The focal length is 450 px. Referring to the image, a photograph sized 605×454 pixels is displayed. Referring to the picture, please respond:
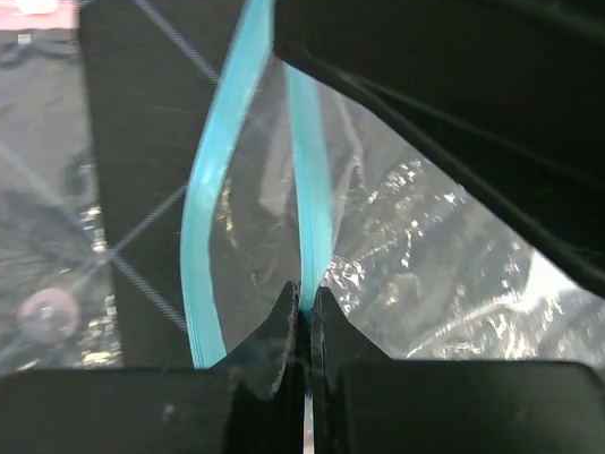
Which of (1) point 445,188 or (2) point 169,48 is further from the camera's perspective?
(1) point 445,188

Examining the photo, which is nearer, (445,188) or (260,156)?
(260,156)

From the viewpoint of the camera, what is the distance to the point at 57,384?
3.3 cm

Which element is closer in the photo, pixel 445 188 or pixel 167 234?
pixel 167 234

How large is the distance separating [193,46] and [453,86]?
0.215m

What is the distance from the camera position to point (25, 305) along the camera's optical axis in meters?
0.213

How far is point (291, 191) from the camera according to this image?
9.79 inches

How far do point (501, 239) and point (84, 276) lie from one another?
0.767 ft

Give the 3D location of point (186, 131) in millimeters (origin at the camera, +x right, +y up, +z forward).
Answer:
(-61, 50, 239)

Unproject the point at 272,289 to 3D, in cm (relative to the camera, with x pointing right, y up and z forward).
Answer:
(-1.6, -3.3, 23.4)

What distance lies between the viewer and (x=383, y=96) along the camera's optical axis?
2.97 inches

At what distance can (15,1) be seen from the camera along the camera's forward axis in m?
0.232

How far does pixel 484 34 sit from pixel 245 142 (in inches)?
7.80

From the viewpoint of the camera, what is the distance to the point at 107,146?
0.231 meters

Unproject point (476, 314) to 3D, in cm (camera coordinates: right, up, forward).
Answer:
(10.2, -5.1, 25.4)

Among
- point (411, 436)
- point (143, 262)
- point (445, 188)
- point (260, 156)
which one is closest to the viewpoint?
point (411, 436)

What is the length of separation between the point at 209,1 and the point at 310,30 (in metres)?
0.198

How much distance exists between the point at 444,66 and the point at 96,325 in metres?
0.208

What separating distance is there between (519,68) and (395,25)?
2.1 cm

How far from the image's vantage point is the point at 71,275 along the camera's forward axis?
8.60 inches

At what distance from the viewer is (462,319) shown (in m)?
0.252

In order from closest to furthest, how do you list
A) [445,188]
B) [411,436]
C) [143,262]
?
[411,436], [143,262], [445,188]

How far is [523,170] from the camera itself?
0.191 ft
